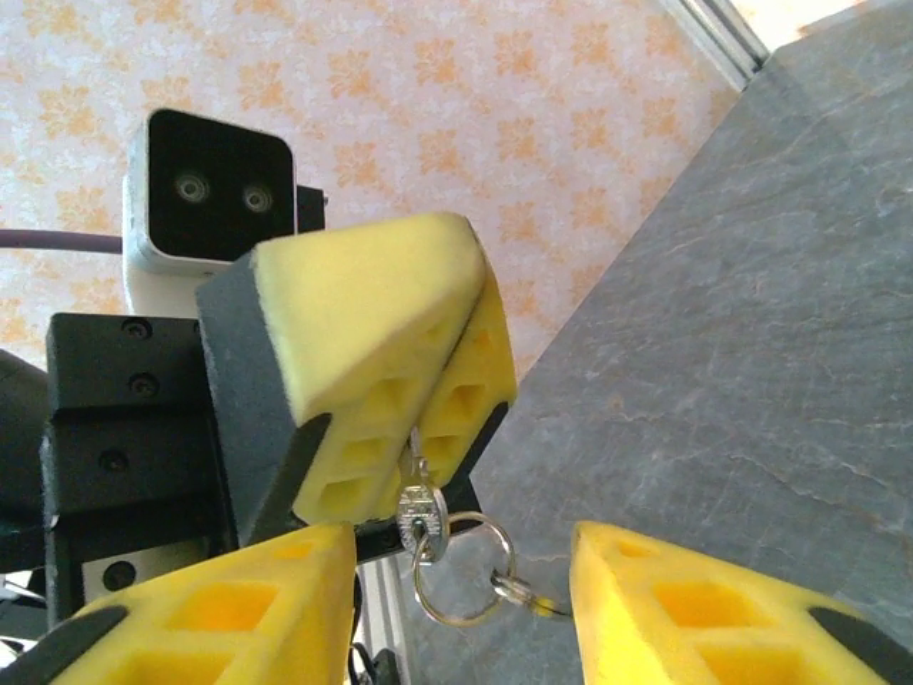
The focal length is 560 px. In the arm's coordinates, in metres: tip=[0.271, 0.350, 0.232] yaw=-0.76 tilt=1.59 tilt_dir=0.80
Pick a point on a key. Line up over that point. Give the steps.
Key: pixel (420, 514)
Where the gripper would land: (464, 547)
Offset right in the image ≈ -0.016 m
Offset up in the image ≈ 0.023 m
Image right, in the arm's axes = (cos(yaw), sin(yaw)) = (cos(-0.76), sin(-0.76)) = (0.725, -0.689)
Image up, in the arm's axes = (-sin(yaw), cos(yaw)) = (0.689, 0.725)
Move = offset right · image right + offset up · image up = -0.016 · (0.725, -0.689) + 0.023 · (0.689, 0.725) = (0.004, 0.028) m
New position = tip + move = (0.271, 0.350) + (0.004, 0.028) = (0.275, 0.378) m
Length of the move = √(0.004² + 0.028²) = 0.028 m
Lined up before moving (within 0.02 m)? 0.028 ≥ 0.02, so no
